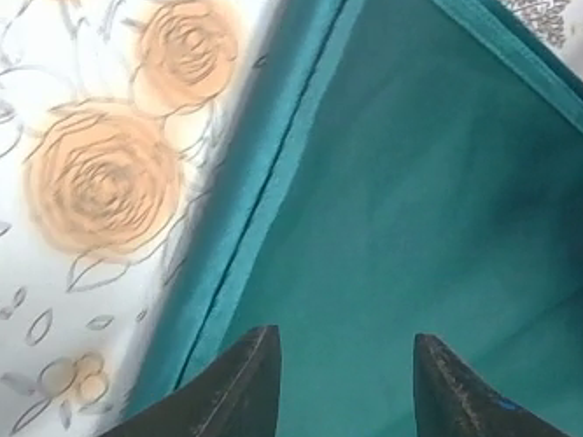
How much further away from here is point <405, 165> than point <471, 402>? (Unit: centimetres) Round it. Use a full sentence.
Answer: The range offset of point <405, 165> beyond point <471, 402> is 13 cm.
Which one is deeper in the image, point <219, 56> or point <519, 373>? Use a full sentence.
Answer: Of point <519, 373> and point <219, 56>, the one sitting further away is point <519, 373>.
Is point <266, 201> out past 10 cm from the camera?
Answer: Yes.
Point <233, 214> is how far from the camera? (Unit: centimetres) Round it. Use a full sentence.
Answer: From the viewpoint of this photo, point <233, 214> is 19 cm away.
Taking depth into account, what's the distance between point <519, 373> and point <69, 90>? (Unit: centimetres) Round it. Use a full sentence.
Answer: Taking depth into account, point <519, 373> and point <69, 90> are 21 cm apart.
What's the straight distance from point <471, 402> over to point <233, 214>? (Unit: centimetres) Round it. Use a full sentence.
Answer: In the real scene, point <471, 402> and point <233, 214> are separated by 10 cm, point to point.
